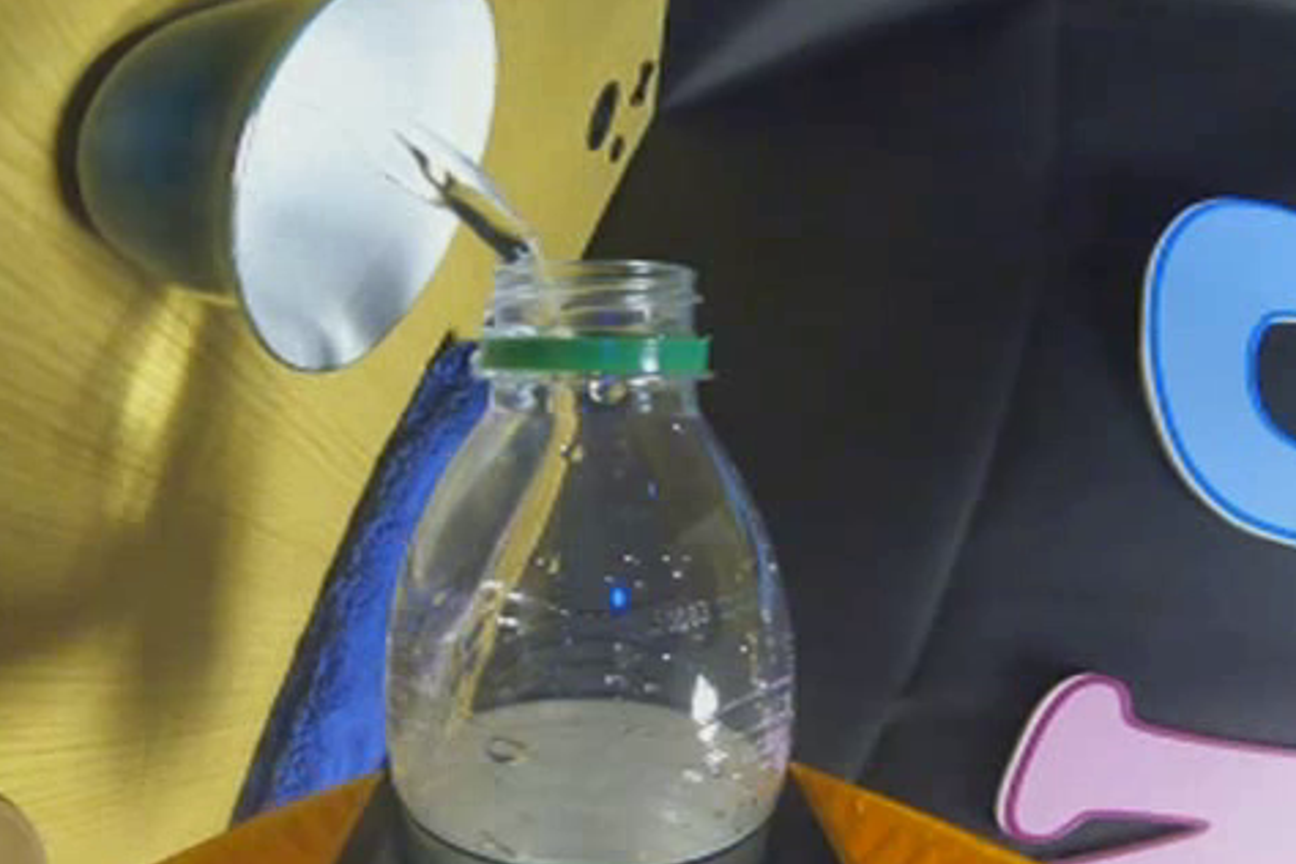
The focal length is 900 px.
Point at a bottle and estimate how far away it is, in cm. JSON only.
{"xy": [589, 616], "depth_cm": 11.3}
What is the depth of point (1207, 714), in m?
0.463
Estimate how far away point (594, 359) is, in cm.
11.3
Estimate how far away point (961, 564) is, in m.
0.538
